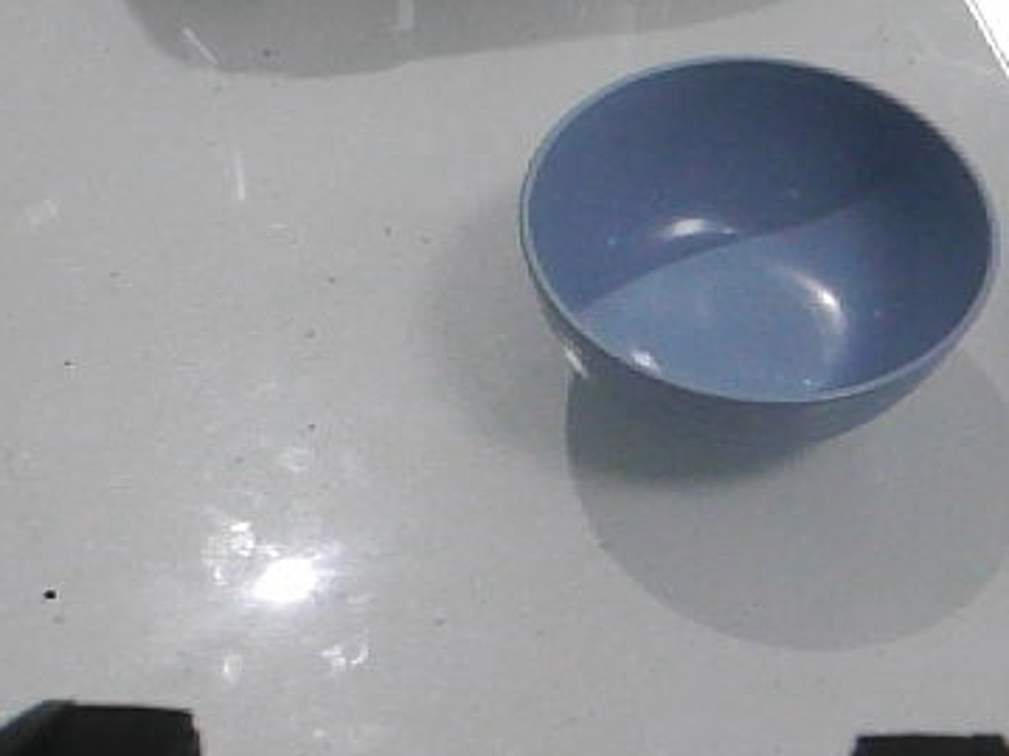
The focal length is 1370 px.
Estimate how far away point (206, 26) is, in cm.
52.5
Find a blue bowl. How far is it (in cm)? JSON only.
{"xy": [757, 243], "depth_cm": 45.4}
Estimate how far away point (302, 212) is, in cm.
47.2
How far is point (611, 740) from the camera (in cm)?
36.4
